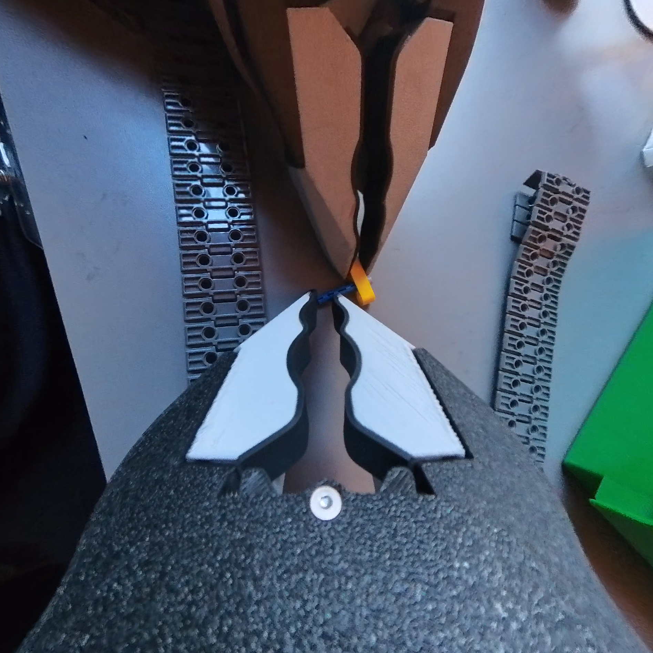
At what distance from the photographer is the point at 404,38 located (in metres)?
0.095

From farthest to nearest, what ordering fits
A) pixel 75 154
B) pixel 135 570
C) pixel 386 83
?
pixel 75 154
pixel 386 83
pixel 135 570

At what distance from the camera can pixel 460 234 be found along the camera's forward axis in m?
0.180

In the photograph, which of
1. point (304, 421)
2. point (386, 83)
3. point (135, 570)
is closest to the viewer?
point (135, 570)

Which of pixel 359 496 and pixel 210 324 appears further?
pixel 210 324

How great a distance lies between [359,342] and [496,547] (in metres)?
0.064

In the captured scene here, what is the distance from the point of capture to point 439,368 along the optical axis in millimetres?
89

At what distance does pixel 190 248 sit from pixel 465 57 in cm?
14.3

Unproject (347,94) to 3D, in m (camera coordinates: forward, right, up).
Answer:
(0.097, 0.008, 0.081)

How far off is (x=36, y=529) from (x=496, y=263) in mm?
372

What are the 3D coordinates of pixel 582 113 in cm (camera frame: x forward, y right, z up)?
(21.7, 20.4, 16.8)

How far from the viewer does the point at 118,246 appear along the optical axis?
0.136 meters

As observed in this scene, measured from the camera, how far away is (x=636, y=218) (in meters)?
0.217

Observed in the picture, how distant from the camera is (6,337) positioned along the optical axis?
153mm

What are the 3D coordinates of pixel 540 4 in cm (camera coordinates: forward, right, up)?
(22.0, 17.3, 25.9)

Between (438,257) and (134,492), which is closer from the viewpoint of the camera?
(134,492)

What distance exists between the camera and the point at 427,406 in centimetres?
7.6

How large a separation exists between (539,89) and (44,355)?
389 millimetres

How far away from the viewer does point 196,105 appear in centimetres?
14.8

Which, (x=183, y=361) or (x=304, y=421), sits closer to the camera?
(x=304, y=421)

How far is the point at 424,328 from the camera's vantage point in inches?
6.56

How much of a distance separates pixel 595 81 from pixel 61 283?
400mm

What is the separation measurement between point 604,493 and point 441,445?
154mm
